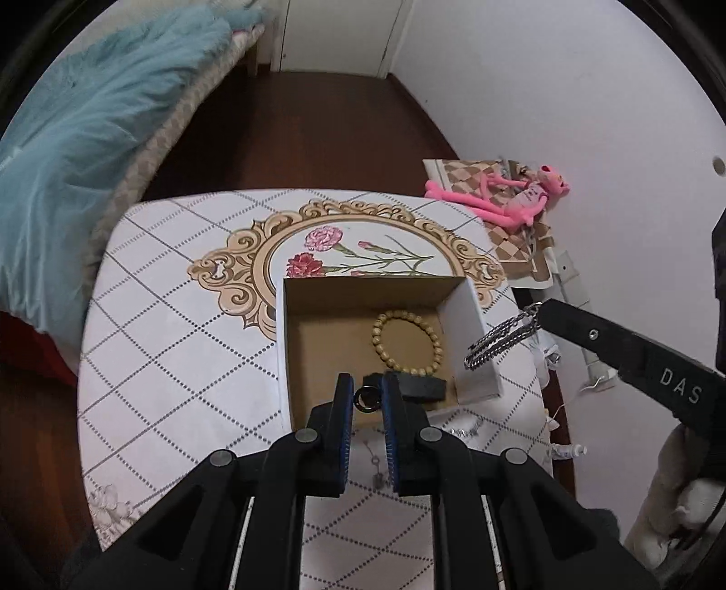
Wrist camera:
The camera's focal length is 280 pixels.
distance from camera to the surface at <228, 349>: 9.7in
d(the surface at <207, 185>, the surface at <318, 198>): 32.4in
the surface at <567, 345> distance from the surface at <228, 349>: 36.5in
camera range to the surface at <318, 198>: 13.9in
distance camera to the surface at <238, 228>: 12.0in
